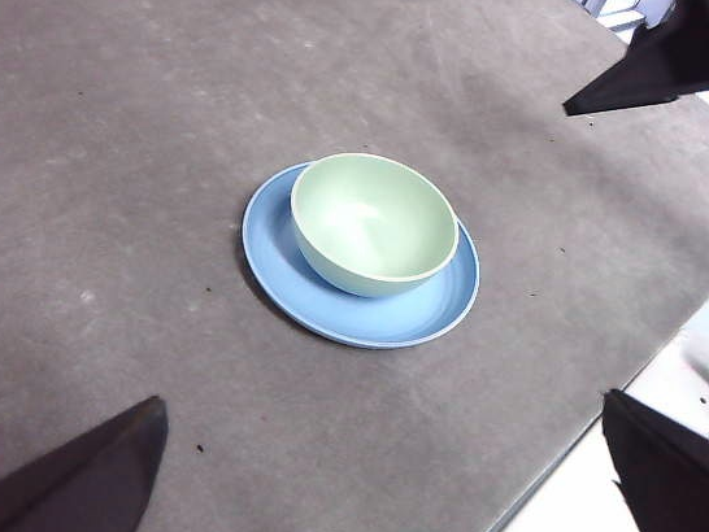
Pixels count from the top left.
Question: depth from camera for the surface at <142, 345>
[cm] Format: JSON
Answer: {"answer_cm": 40.5}

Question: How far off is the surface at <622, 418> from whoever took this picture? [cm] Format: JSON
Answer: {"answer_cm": 10.8}

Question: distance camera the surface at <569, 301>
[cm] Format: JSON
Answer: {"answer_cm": 53.7}

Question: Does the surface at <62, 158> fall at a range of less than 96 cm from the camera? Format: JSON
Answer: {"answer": true}

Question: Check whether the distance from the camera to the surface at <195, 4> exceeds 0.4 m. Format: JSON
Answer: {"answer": true}

